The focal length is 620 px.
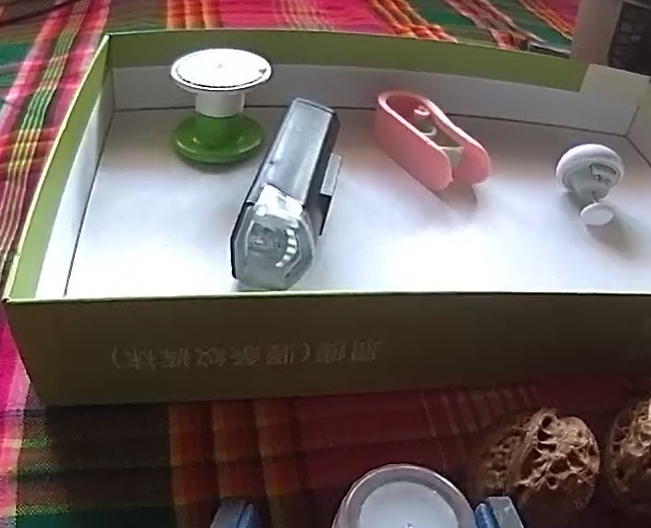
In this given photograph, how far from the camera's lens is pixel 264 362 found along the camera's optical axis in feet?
0.444

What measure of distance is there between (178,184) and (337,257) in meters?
0.062

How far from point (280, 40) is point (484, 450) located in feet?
0.567

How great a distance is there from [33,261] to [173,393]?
0.149 feet

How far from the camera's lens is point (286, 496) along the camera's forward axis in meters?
0.128

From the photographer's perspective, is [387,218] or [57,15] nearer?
[387,218]

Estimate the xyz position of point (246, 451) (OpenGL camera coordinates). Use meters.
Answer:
(-0.018, -0.042, -0.136)

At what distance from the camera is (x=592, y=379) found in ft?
0.521

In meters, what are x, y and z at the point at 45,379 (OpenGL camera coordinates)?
(-0.064, -0.024, -0.129)

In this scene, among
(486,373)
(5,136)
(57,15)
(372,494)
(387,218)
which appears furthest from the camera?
(57,15)

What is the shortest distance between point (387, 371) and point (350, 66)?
14.4 cm

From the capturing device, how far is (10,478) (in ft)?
0.403

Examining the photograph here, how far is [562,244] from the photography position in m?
0.206

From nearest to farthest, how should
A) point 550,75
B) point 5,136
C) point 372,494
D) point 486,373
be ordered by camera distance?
point 372,494 < point 486,373 < point 5,136 < point 550,75

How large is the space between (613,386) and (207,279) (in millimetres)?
118

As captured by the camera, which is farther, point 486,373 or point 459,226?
point 459,226

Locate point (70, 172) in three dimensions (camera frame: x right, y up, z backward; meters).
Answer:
(-0.074, 0.028, -0.172)

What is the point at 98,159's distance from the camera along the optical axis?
0.210m

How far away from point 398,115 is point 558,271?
0.079m

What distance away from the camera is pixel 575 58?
308 mm

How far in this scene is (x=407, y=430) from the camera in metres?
0.144

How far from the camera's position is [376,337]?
0.134 m

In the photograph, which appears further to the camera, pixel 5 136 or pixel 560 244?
pixel 5 136
